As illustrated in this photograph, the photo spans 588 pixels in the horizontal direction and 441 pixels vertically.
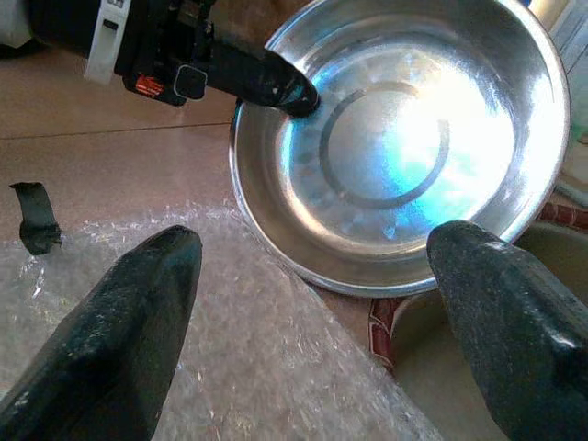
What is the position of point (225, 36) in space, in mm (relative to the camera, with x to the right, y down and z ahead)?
(-33, -86, 176)

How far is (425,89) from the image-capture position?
0.681 feet

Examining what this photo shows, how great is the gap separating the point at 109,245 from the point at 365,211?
13.6 cm

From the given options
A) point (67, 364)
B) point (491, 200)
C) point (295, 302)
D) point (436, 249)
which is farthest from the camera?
point (491, 200)

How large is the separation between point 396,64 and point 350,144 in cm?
5.3

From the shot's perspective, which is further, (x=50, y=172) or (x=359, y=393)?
(x=50, y=172)

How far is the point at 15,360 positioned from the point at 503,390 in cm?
13.7

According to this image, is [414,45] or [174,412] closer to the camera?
[174,412]

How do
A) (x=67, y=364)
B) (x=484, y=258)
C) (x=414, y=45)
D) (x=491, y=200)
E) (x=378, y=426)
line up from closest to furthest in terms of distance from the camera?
(x=67, y=364)
(x=484, y=258)
(x=378, y=426)
(x=491, y=200)
(x=414, y=45)

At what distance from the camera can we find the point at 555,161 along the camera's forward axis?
0.521ft

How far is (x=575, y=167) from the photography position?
0.418m

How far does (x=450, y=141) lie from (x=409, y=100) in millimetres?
34

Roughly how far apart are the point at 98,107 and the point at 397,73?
0.744 ft

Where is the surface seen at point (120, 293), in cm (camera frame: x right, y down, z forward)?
(-3.1, 1.4, 6.5)

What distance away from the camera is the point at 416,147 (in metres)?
0.208

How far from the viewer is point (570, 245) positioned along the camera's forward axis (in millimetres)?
346

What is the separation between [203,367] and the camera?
0.421ft

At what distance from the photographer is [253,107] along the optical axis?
0.225 metres

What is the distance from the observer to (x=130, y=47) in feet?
0.511

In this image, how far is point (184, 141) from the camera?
0.280 metres

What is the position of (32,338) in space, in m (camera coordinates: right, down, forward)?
(-0.088, 0.041, 0.123)

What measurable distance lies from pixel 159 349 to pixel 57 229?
14.4 cm

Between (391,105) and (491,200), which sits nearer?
(491,200)
